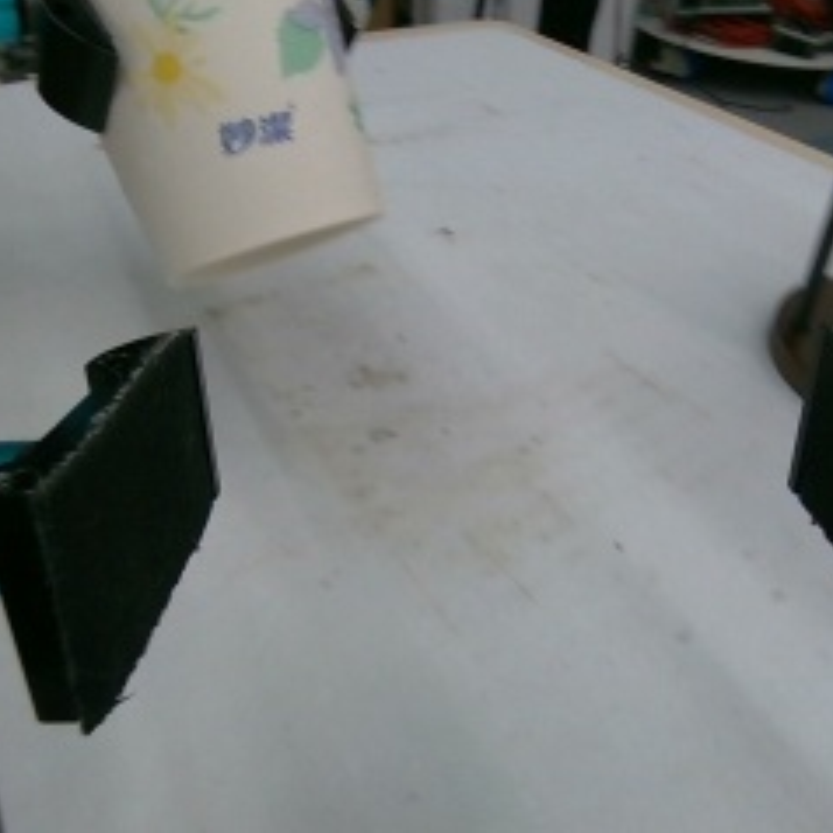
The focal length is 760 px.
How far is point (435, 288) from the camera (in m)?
0.322
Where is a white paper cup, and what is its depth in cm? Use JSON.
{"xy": [236, 145], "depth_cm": 14.8}
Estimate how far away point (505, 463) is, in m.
0.243
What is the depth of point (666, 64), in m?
2.568
